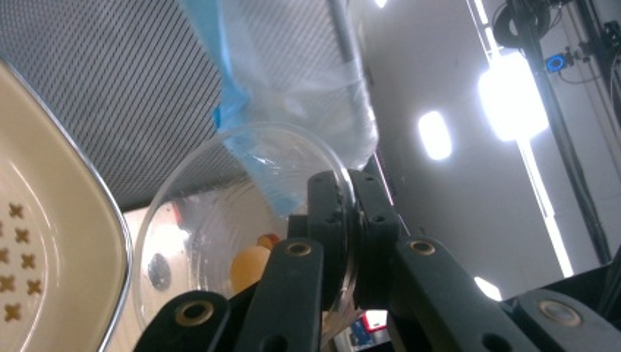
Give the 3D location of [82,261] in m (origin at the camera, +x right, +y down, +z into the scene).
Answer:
(-0.106, 0.040, 0.148)

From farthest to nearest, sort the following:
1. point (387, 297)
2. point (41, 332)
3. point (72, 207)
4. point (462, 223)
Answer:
1. point (462, 223)
2. point (72, 207)
3. point (41, 332)
4. point (387, 297)

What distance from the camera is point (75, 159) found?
0.475 feet

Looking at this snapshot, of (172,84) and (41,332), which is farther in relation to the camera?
(172,84)

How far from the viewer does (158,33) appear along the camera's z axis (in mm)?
171

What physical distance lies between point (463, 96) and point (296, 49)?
253.9cm

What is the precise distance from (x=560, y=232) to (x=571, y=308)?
261.5 cm

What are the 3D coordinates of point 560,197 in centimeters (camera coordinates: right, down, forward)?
(157.5, 13.4, 198.7)

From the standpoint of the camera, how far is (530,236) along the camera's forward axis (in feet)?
7.615

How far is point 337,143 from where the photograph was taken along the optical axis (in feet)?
0.652

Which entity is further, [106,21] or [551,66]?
[551,66]

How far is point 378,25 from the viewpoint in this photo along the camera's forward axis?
2.774 meters

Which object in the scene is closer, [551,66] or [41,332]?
[41,332]

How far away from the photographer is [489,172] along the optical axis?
241.9 centimetres

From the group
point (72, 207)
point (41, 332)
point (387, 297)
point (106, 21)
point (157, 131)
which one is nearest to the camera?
point (387, 297)

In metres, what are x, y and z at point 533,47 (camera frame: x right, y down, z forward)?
(1.177, -0.674, 1.660)

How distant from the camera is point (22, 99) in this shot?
0.423 ft

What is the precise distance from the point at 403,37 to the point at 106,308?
2882 mm

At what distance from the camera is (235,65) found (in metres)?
0.157

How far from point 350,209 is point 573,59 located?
2.061 m

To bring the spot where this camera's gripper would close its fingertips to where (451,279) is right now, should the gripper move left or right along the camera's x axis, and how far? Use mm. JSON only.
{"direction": "right", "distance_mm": 18}

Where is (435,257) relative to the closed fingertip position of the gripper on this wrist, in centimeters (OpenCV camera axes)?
(1.7, 1.0, -4.7)

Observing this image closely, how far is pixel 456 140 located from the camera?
2613 millimetres

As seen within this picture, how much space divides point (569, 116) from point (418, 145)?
142.8 centimetres

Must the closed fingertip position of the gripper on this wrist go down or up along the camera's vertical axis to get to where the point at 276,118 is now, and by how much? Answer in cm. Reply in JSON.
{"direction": "up", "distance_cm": 3.9}

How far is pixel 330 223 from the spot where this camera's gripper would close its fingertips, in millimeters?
34

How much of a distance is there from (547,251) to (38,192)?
2.816 metres
